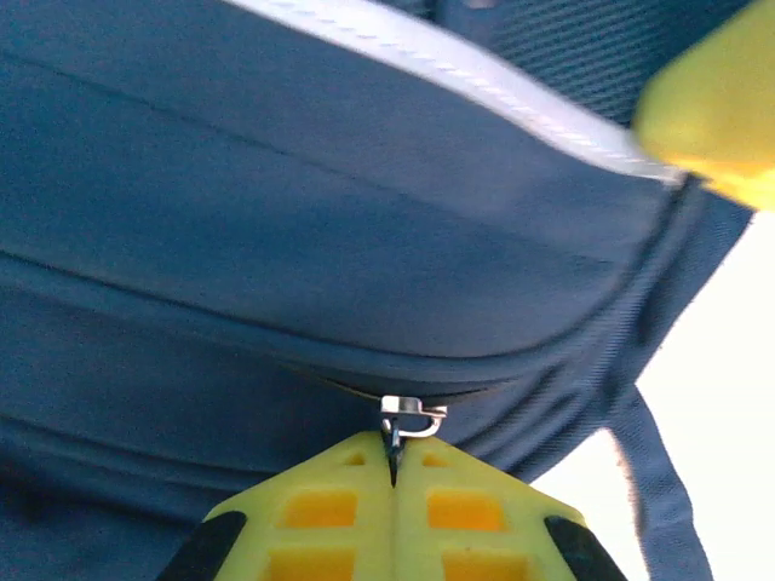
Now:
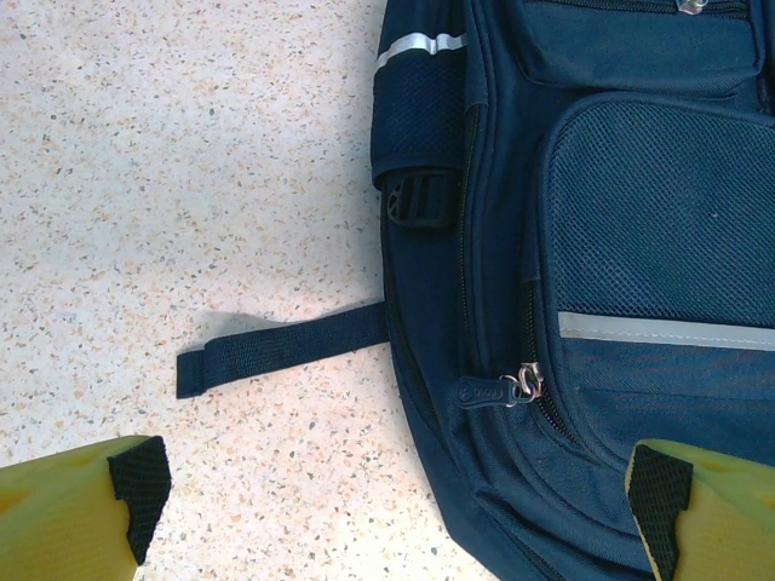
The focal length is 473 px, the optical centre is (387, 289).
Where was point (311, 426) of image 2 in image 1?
out of view
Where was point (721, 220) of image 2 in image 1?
out of view
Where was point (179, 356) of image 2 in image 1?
out of view
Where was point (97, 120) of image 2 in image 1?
out of view
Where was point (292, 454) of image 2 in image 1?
out of view
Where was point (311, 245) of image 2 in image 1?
out of view
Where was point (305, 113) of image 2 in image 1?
out of view
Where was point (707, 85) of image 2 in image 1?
out of view
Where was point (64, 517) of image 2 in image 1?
on the gripper
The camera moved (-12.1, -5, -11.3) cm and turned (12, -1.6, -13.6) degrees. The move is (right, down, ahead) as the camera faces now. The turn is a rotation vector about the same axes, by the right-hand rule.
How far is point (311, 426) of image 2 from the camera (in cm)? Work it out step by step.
Same point in image 1: out of view, so can't triangulate
Estimated depth ≈ 27.0 cm
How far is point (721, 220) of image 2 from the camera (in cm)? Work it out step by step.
Same point in image 1: out of view, so can't triangulate
Estimated depth ≈ 20.4 cm
